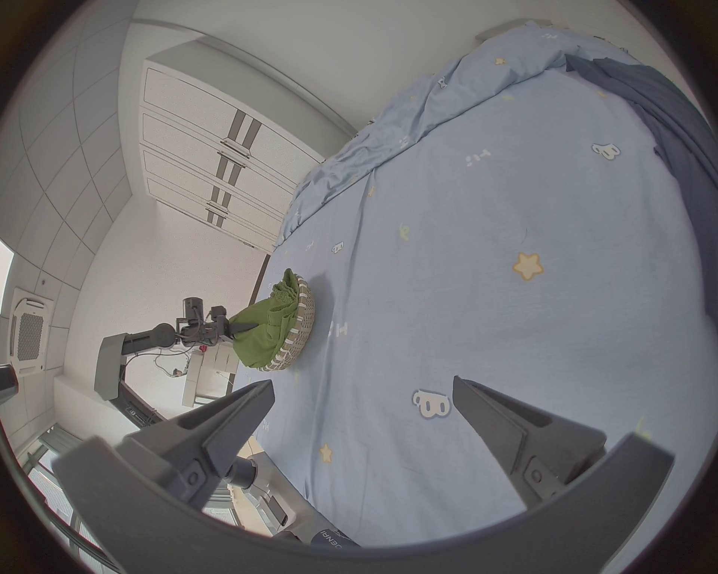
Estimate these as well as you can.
Of point (327, 438) and point (336, 187), the camera is closer to point (327, 438).
In terms of distance to the camera, between point (210, 370) and point (288, 346) the larger belongs to point (210, 370).
Point (252, 311) sits 49.7cm from the camera.
Point (331, 443) appears at a camera distance of 28.7cm.
In camera coordinates, point (195, 292) has a depth of 214.4cm.
Between point (336, 187) and point (252, 311), the distance is 55.2cm.
